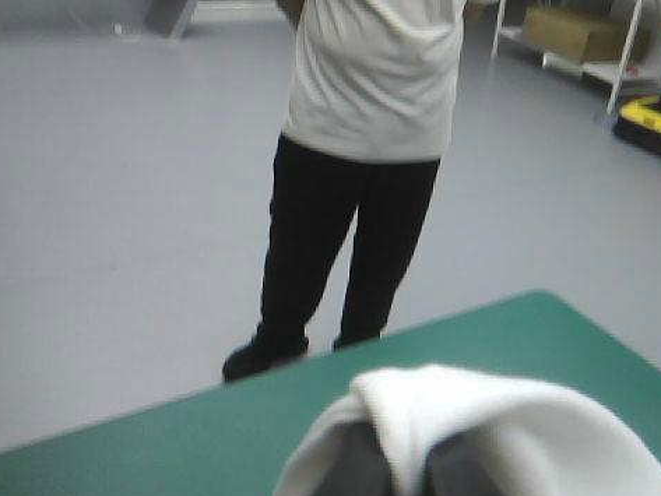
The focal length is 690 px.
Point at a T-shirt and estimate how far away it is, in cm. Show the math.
Position in the image: (378, 39)
Edges: (297, 51), (458, 73)
Size in the image = √((458 − 297)² + (73 − 51)²) = 162 px
Real size ≈ 33.2 cm
Depth = focal length × real size ÷ size in the image = 690 × 33.2 ÷ 162 = 141.4 cm
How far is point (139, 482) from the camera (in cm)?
73.8
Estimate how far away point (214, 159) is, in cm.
323.0
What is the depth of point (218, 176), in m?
3.080
